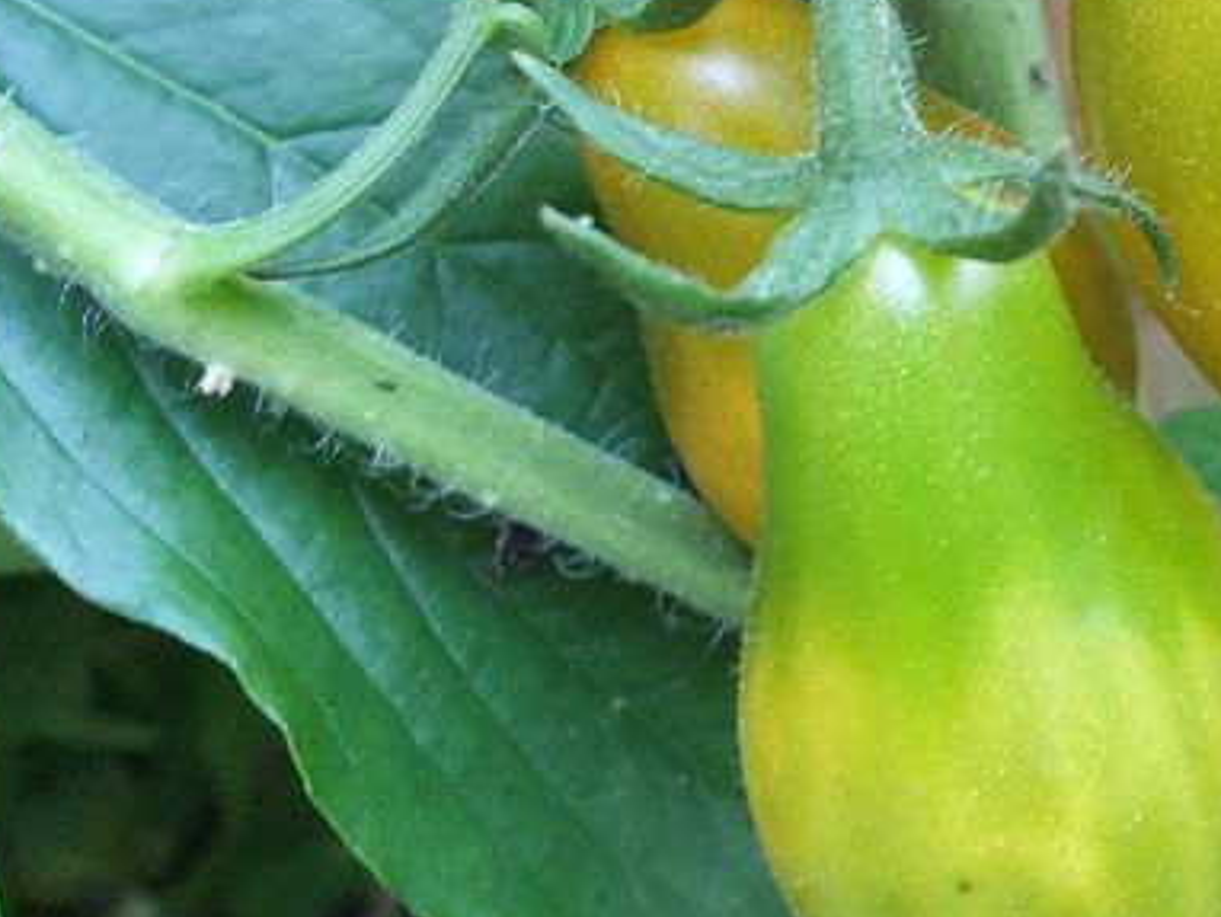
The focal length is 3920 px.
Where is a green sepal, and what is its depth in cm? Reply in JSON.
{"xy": [723, 305], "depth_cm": 22.1}
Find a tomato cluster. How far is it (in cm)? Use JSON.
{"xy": [1049, 522], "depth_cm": 22.9}
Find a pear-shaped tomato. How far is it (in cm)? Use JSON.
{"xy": [998, 666], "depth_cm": 22.6}
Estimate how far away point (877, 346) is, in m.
0.230
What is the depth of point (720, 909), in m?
0.272
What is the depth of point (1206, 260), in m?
0.246
